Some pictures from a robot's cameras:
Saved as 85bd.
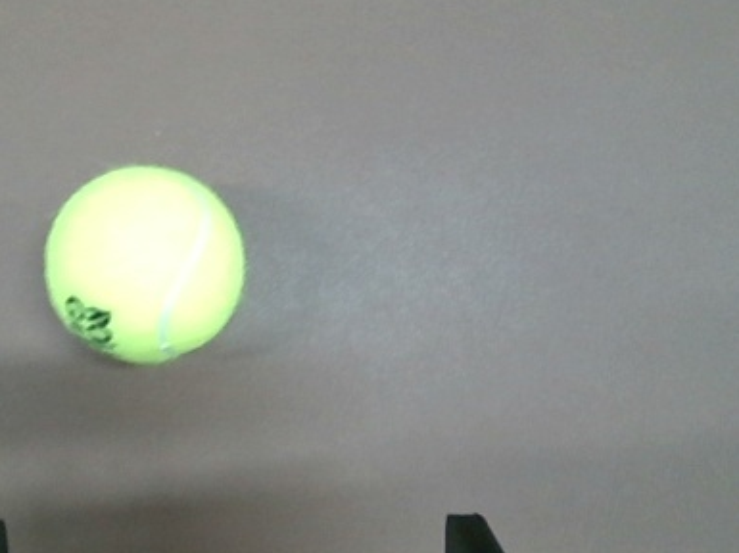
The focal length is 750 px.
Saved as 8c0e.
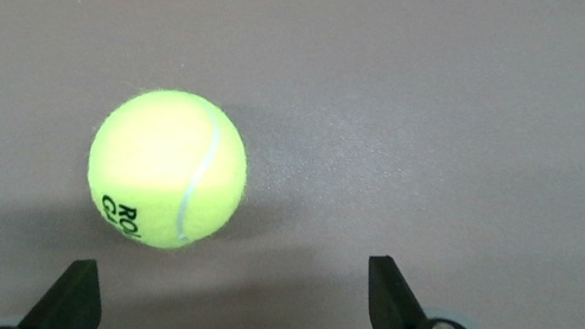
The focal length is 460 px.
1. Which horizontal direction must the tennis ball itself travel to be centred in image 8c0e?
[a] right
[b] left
a
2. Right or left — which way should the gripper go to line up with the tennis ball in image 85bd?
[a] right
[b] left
b
